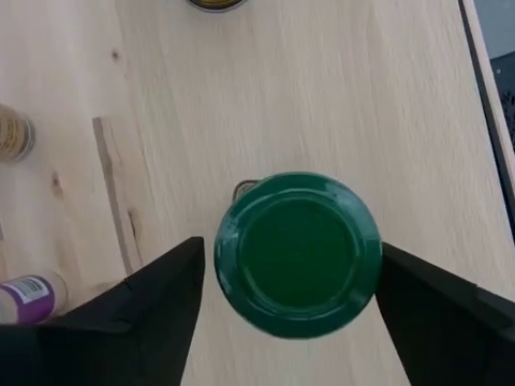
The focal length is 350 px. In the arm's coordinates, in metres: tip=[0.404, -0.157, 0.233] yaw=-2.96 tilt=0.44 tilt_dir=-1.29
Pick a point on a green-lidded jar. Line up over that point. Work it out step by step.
Green-lidded jar: at (299, 245)
Spot straight below the gripper: (290, 255)
Offset right in the picture: about 0.002 m
Offset up in the picture: about 0.004 m
Picture right, in the arm's axes = (cos(yaw), sin(yaw)) = (cos(-2.96), sin(-2.96)) = (-0.984, -0.181)
Picture up, in the arm's axes = (-sin(yaw), cos(yaw)) = (0.181, -0.984)
Move = offset right * picture right + offset up * picture up = 0.002 * (-0.984, -0.181) + 0.004 * (0.181, -0.984) = (-0.001, -0.004) m
Target = tip + move = (0.404, -0.157) + (-0.001, -0.004) = (0.403, -0.161) m
Length of the move = sqrt((-0.001)^2 + (-0.004)^2) = 0.004 m
Lined up to begin with (within 0.02 m)? 0.004 < 0.02, so yes
